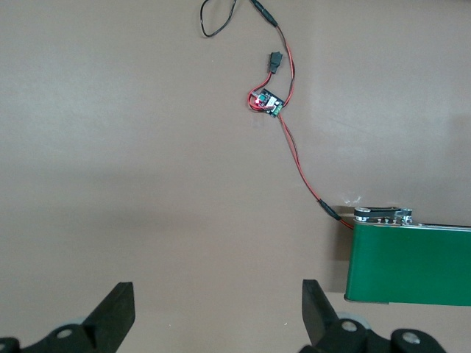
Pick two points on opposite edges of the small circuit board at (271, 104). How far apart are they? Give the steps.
Physical size ≈ 4.9 cm
Opposite edges: (258, 95), (280, 110)
Size in pixels = √((280 − 258)² + (110 − 95)²) = 27 px
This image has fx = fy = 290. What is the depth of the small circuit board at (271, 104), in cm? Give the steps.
Depth = focal length × physical size / size in pixels = 290 × 4.9 / 27 = 52.6 cm
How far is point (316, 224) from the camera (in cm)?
58.8
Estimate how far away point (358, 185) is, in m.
0.578
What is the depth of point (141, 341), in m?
0.617
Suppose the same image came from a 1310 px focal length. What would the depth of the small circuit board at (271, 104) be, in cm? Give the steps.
Depth = focal length × physical size / size in pixels = 1310 × 4.9 / 27 = 237.7 cm
